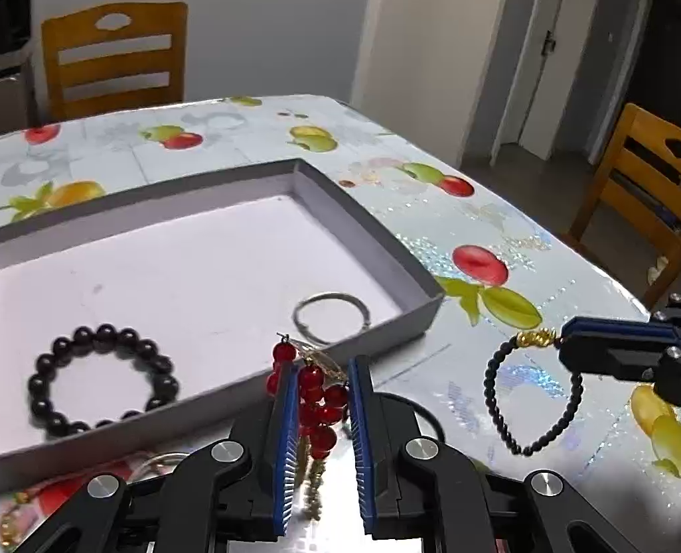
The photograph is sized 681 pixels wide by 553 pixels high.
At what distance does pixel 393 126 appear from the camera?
2.04 meters

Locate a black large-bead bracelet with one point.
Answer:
[104,384]

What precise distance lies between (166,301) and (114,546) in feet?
0.70

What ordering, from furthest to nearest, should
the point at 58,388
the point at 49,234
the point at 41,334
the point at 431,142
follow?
the point at 431,142 → the point at 49,234 → the point at 41,334 → the point at 58,388

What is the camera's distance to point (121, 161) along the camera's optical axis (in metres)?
0.39

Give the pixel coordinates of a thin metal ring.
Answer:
(329,307)

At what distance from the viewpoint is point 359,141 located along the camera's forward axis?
51.7cm

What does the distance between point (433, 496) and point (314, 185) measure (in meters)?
0.30

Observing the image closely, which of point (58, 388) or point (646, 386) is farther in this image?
point (646, 386)

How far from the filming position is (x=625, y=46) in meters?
2.67

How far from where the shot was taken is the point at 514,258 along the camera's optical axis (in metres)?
0.36

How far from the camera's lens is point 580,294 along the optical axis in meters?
0.34

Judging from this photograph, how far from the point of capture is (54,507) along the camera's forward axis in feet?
0.45

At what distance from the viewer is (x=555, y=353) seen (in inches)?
10.71

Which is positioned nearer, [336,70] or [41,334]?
[41,334]

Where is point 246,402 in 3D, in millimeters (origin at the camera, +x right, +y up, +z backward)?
(-47, -64, -196)

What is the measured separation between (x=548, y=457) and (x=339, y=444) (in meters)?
0.13

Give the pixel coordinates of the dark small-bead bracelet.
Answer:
(531,398)

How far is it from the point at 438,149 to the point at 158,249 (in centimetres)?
236.1

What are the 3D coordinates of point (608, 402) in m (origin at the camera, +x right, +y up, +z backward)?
(0.195, -0.092, -0.241)

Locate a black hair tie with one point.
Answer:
[425,417]
